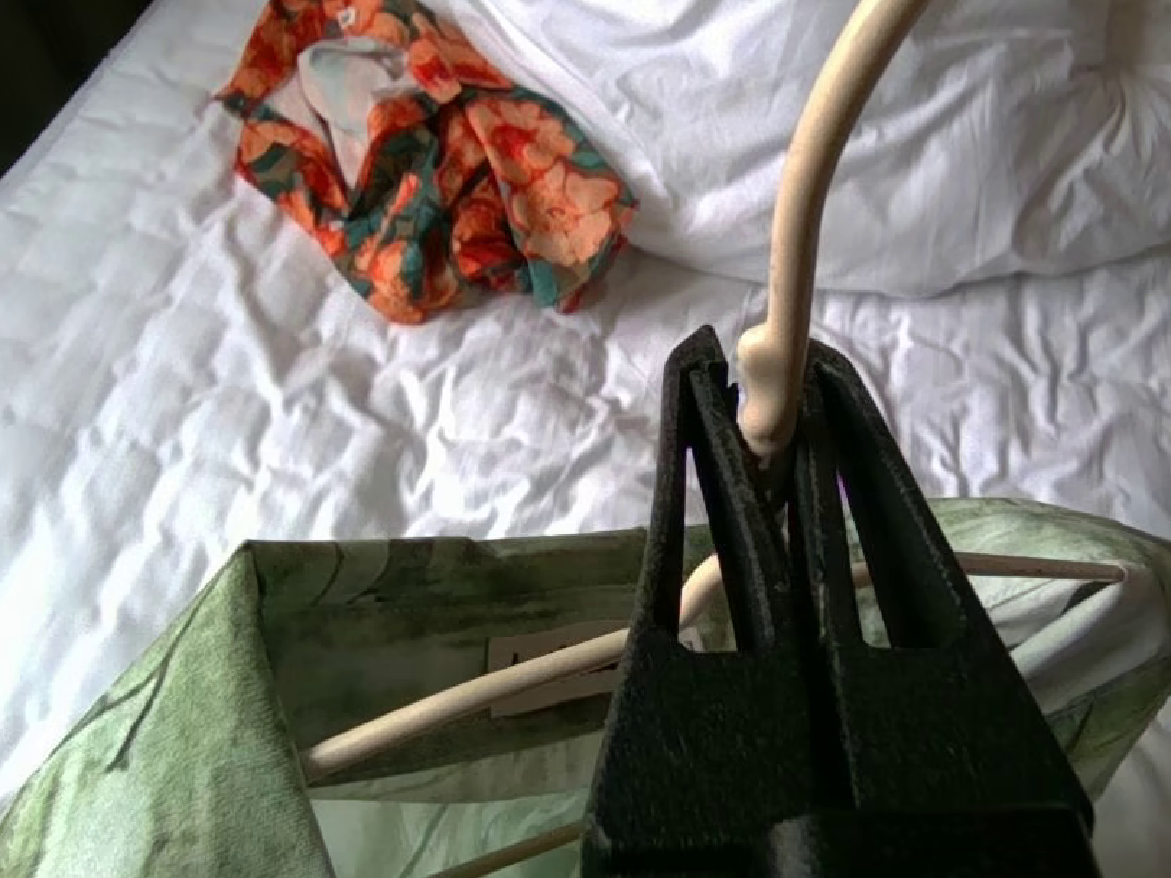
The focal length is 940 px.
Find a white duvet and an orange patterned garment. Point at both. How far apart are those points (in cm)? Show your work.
White duvet: at (129, 399), depth ≈ 72.8 cm
Orange patterned garment: at (436, 172), depth ≈ 76.9 cm
Offset in the image plane ≈ 29.7 cm
Depth offset = 76.9 − 72.8 = 4.1 cm
Straight-line distance = √(offset in the image plane² + depth offset²) = √(29.7² + 4.1²) = 30.0 cm
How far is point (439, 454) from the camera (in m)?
0.740
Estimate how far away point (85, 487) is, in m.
0.684
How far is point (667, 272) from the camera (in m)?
0.868
